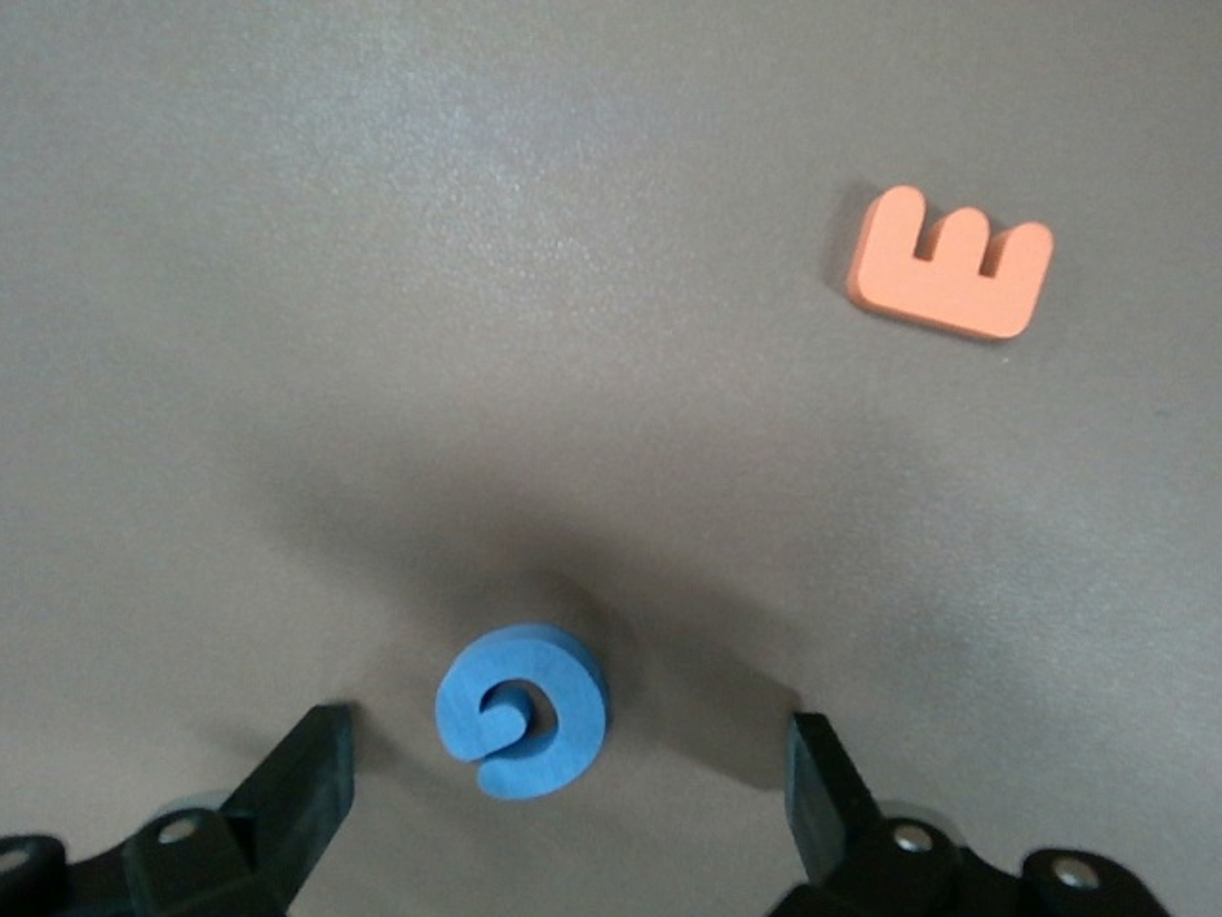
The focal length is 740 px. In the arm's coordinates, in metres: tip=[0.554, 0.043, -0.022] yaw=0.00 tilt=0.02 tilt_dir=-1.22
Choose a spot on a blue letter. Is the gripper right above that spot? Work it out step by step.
Blue letter: pixel (520, 709)
Where the gripper would land: (570, 746)
Offset right in the image ≈ -0.007 m
Offset up in the image ≈ 0.018 m
Image right, in the arm's axes = (cos(yaw), sin(yaw)) = (cos(0.00), sin(0.00)) = (1.000, 0.000)
Image up, in the arm's axes = (-sin(yaw), cos(yaw)) = (0.000, 1.000)
Move = offset right × image right + offset up × image up = -0.007 × (1.000, 0.000) + 0.018 × (0.000, 1.000) = (-0.007, 0.018) m
Target = tip + move = (0.554, 0.043) + (-0.007, 0.018) = (0.547, 0.061) m
Distance to move = √((-0.007)² + 0.018²) = 0.019 m
Lined up (within 0.02 m)? 0.019 < 0.02, so yes
